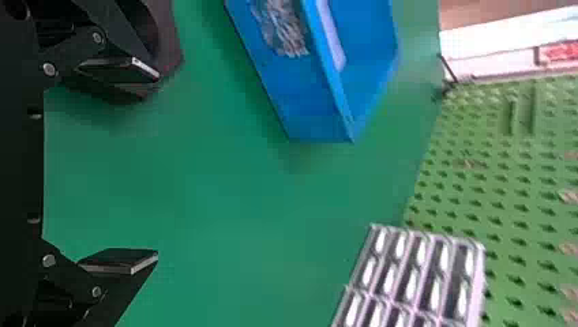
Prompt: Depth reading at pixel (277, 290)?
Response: It's 42.9cm away.

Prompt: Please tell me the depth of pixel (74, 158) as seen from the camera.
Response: It's about 22.5cm away.

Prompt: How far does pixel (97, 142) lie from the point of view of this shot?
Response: It's about 23.6cm away.

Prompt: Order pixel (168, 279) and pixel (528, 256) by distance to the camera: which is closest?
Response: Pixel (168, 279) is closest.

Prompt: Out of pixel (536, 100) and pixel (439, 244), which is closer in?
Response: It looks like pixel (439, 244) is nearer.

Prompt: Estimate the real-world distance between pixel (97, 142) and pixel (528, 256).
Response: approx 82.3cm

